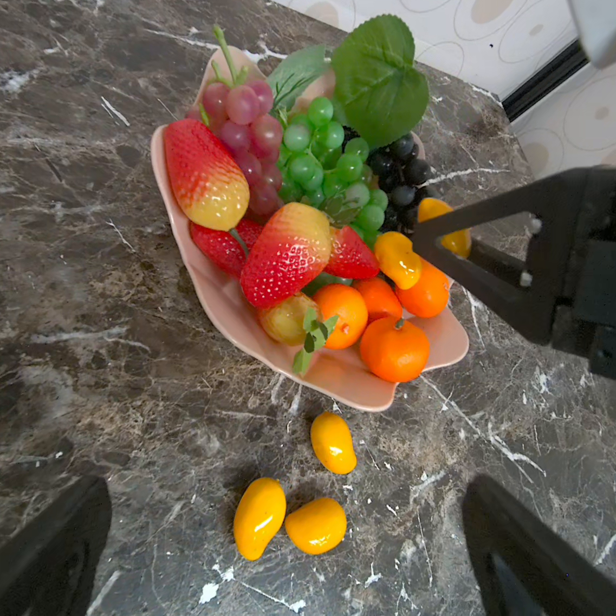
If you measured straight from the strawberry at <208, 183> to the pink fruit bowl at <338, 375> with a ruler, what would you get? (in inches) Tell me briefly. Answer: approx 5.0 inches
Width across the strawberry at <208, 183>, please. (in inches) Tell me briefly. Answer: It's about 1.4 inches across.
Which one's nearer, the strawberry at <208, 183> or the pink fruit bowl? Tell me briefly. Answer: The closer one is the strawberry.
